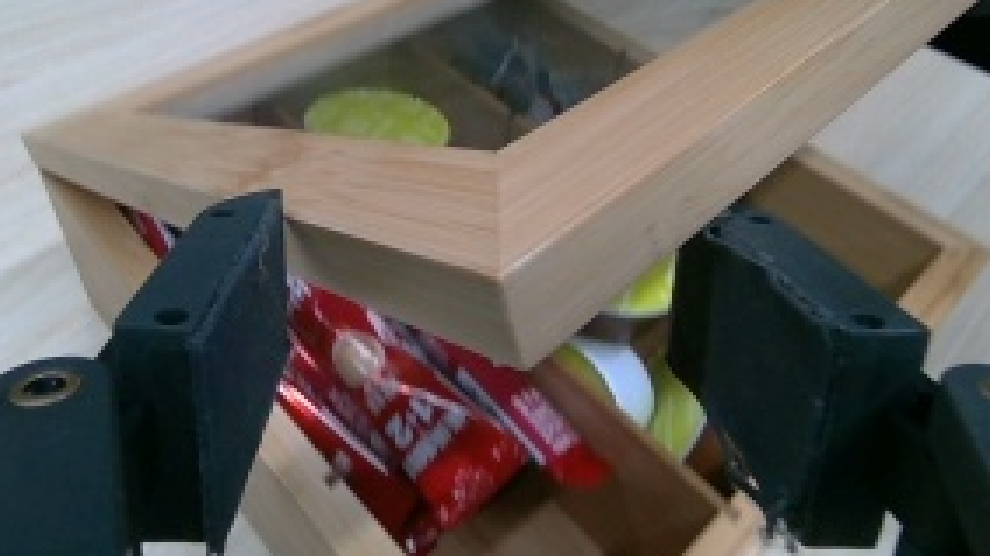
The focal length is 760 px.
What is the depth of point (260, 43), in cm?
29.5
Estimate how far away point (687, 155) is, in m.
0.09
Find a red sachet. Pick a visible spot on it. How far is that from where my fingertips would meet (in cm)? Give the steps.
Where the fingertips would meet: pixel (484, 264), depth: about 11.4 cm
Red sachet: pixel (453, 449), depth: about 18.8 cm
Ahead = object depth - fingertip depth = 18.8 - 11.4 = 7.4 cm
Right of the fingertips: about -0.1 cm
Down from the fingertips: about 5.1 cm
Total distance = sqrt(ahead^2 + right^2 + down^2) = sqrt(7.4^2 + (-0.1)^2 + 5.1^2) = 9.0 cm
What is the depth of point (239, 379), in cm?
8.1
